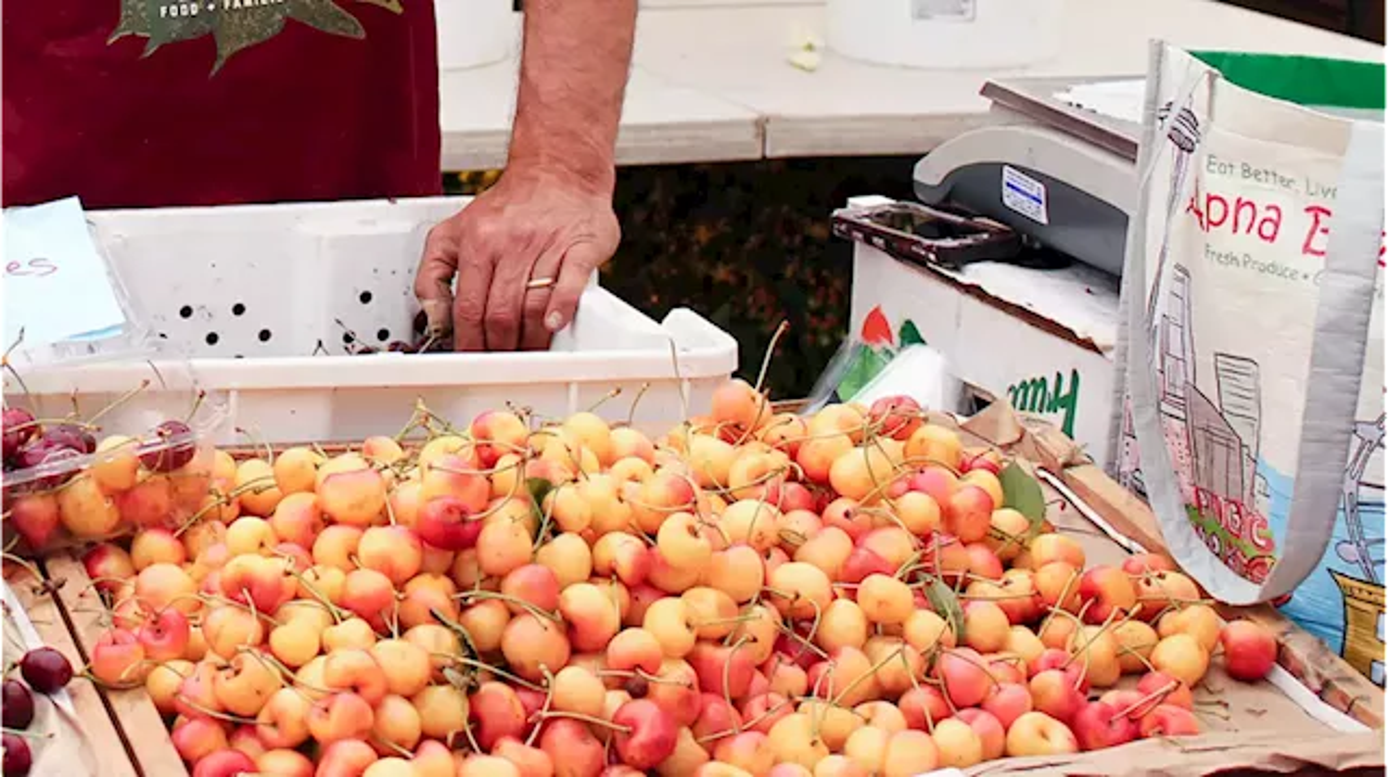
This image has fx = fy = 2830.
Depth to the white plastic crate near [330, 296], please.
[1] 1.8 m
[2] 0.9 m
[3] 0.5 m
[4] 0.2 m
1
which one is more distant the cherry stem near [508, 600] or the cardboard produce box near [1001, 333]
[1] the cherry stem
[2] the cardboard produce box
2
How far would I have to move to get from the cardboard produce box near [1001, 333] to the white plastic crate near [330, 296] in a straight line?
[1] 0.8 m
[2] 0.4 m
2
